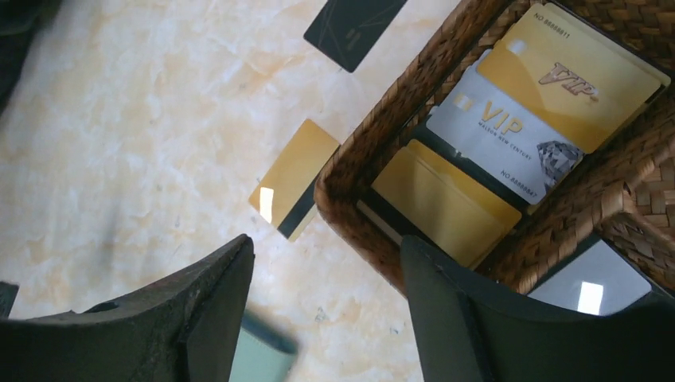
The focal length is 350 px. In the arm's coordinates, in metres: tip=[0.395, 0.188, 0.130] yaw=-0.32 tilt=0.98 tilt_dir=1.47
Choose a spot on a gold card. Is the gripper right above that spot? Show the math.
Gold card: pixel (282, 196)
Going straight down, the gripper lands at: (350, 236)
Gap right in the picture ≈ -0.078 m
Gap up in the picture ≈ 0.027 m
Picture right, in the arm's axes = (cos(yaw), sin(yaw)) = (cos(-0.32), sin(-0.32)) = (0.949, -0.315)
Picture up, in the arm's axes = (-sin(yaw), cos(yaw)) = (0.315, 0.949)
Move = gap right · picture right + gap up · picture up = -0.078 · (0.949, -0.315) + 0.027 · (0.315, 0.949) = (-0.066, 0.050) m
Target = tip + move = (0.395, 0.188) + (-0.066, 0.050) = (0.329, 0.238) m
Length of the move = √((-0.066)² + 0.050²) = 0.083 m
Lined up (within 0.02 m)? 0.083 ≥ 0.02, so no
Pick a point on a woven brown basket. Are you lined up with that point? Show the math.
Woven brown basket: pixel (575, 210)
Going straight down, the gripper lands at: (350, 236)
Gap right in the picture ≈ 0.109 m
Gap up in the picture ≈ 0.014 m
Picture right, in the arm's axes = (cos(yaw), sin(yaw)) = (cos(-0.32), sin(-0.32)) = (0.949, -0.315)
Picture up, in the arm's axes = (-sin(yaw), cos(yaw)) = (0.315, 0.949)
Move = gap right · picture right + gap up · picture up = 0.109 · (0.949, -0.315) + 0.014 · (0.315, 0.949) = (0.108, -0.021) m
Target = tip + move = (0.395, 0.188) + (0.108, -0.021) = (0.503, 0.167) m
Length of the move = √(0.108² + (-0.021)²) = 0.110 m
Lined up (within 0.02 m)? 0.110 ≥ 0.02, so no
